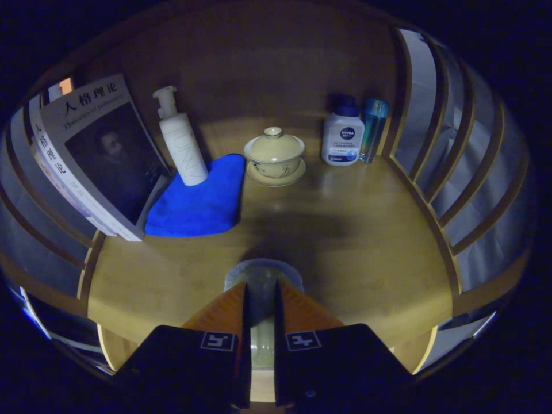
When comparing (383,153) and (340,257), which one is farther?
(383,153)

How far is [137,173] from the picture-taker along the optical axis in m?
0.22

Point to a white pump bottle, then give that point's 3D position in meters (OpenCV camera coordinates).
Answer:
(182, 144), at (-0.130, -0.104, 0.229)

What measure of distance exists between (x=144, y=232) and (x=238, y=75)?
290mm

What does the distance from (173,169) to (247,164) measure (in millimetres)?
142

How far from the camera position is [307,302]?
101 millimetres

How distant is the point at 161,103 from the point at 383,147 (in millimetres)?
372

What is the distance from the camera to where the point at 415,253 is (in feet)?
0.60

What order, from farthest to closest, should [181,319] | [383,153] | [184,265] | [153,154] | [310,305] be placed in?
[383,153] → [153,154] → [184,265] → [181,319] → [310,305]

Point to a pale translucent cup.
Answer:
(263,276)

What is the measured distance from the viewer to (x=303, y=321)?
7.9cm

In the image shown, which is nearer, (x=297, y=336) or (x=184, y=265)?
(x=297, y=336)

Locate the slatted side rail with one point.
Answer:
[432, 189]

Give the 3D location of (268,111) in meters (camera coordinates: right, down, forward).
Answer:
(-0.009, -0.162, 0.244)

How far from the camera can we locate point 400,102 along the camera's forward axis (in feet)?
0.67

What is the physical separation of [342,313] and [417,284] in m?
0.10

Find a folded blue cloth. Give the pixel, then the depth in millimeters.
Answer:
(200,201), 242 millimeters

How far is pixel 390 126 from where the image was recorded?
0.26 m

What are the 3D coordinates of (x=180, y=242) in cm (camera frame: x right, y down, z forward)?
(-12.4, 5.2, 21.9)

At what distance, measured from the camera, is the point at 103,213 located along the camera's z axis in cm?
16.2

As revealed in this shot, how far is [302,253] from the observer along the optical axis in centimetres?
20.2
